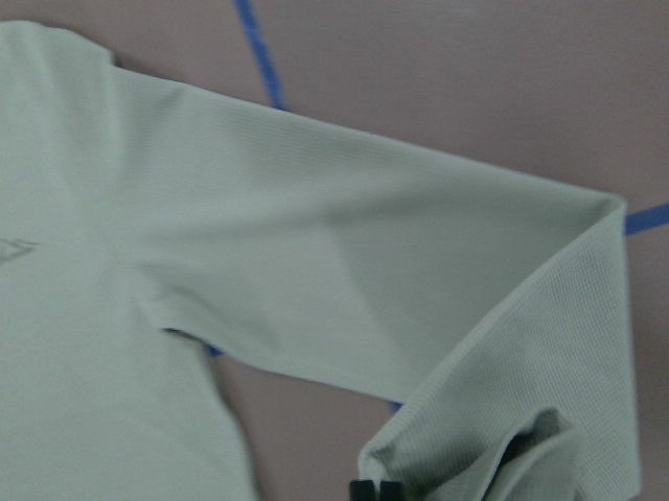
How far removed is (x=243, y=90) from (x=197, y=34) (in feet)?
0.157

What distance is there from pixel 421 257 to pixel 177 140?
180mm

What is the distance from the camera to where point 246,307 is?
327mm

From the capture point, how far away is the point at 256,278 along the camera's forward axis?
0.321 metres

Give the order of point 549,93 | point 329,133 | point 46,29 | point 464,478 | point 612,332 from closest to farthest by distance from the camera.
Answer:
point 464,478 < point 612,332 < point 549,93 < point 329,133 < point 46,29

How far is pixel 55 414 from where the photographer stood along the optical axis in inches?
15.71

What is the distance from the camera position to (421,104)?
0.883ft

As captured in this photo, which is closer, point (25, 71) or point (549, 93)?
point (549, 93)

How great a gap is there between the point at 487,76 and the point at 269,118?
5.13 inches

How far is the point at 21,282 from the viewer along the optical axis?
391 millimetres

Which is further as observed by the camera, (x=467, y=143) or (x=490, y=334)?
(x=467, y=143)

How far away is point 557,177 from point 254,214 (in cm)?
18.0

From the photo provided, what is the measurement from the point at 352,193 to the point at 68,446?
1.070ft

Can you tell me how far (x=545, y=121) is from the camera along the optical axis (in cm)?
25.0

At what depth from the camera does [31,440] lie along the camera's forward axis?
416 millimetres

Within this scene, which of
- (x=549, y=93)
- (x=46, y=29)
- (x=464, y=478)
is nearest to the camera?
(x=464, y=478)

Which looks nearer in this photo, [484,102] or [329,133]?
[484,102]

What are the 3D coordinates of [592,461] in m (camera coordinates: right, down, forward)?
(0.116, 0.097, 0.218)

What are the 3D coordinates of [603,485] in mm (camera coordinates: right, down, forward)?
(120, 107, 216)

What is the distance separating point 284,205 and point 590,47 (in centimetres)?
18.7

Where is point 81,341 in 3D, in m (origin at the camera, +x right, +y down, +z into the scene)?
(-0.198, 0.072, 0.375)

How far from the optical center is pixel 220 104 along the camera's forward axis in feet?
1.019

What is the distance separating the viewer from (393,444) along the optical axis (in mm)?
176
